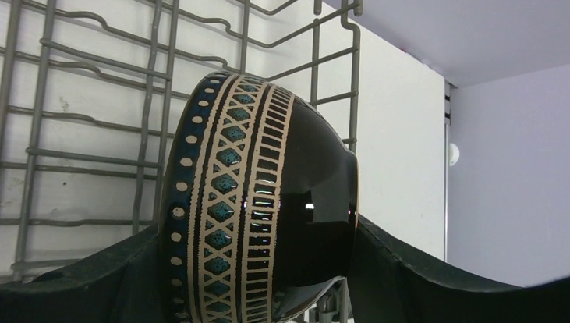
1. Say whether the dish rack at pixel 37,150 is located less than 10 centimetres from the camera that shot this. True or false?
false
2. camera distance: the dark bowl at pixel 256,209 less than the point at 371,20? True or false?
true
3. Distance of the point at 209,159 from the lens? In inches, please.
Roughly 3.8 inches from the viewpoint.
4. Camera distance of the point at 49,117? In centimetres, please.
Roughly 17.9 centimetres.
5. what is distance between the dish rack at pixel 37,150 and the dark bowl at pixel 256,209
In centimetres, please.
Approximately 14.3 centimetres.
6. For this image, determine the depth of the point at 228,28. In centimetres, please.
About 25.6 centimetres.
